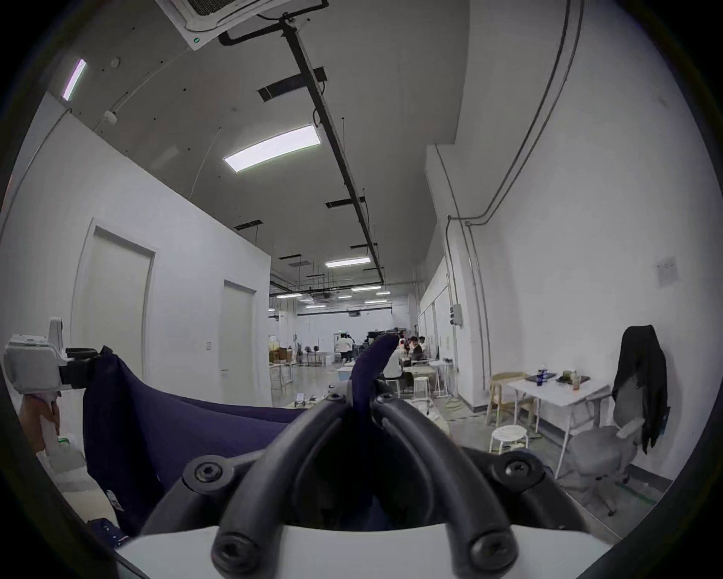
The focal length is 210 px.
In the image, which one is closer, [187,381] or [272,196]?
[187,381]

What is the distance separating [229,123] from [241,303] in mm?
3463

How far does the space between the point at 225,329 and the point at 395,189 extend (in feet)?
17.471

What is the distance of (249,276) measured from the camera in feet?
10.964

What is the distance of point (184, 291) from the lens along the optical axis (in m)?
1.970

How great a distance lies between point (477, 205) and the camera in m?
3.461

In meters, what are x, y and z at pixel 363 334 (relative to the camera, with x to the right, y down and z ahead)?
(0.060, 1.569, 7.448)

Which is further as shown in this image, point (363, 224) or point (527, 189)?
point (363, 224)

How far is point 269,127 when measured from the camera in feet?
10.165

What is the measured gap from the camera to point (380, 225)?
7464 millimetres

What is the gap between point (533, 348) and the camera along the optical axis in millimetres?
2179

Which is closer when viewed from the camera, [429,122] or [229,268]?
[229,268]

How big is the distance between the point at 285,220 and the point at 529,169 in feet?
21.854

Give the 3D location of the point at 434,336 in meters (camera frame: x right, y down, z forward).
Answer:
(2.250, 1.425, 6.247)

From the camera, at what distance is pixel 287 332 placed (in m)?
7.728

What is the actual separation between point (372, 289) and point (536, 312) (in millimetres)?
6098

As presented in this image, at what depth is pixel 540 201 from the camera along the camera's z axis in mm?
1722
